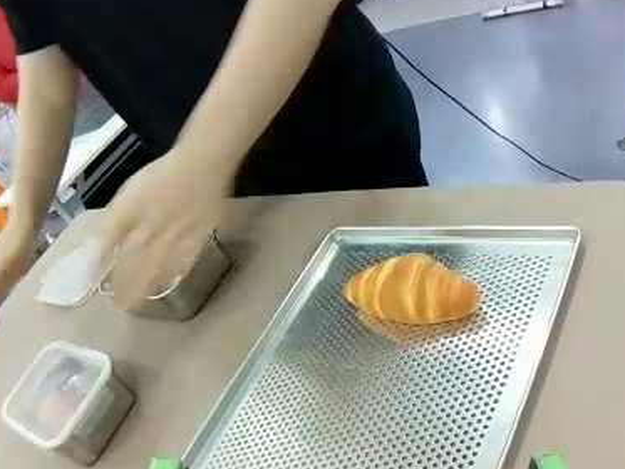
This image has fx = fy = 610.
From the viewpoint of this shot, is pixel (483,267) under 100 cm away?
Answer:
Yes.
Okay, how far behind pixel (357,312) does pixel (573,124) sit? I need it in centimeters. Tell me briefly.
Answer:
Relative to the camera, pixel (573,124) is deeper than pixel (357,312) by 156.0 cm.
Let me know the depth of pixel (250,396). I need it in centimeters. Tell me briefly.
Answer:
Looking through the camera, pixel (250,396) is about 59.6 cm away.
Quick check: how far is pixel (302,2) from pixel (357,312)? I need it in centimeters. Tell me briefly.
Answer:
distance from pixel (302,2) to pixel (357,312) is roughly 31.9 cm
